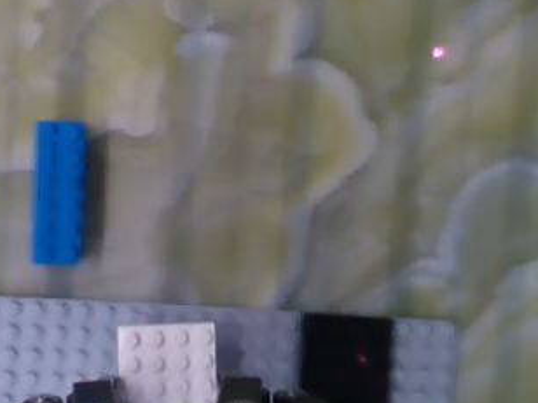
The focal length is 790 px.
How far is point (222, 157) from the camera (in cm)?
27.2
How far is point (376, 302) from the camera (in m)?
0.277
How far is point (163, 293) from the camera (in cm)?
27.2
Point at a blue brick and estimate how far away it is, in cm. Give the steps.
Pixel: (62, 135)
Endpoints: (57, 264), (61, 123)
Span in pixels = √((61 − 57)² + (264 − 123)²) = 141 px
Physical span ≈ 4.6 cm
Distance = focal length × physical span / span in pixels = 790 × 4.6 / 141 = 25.8 cm
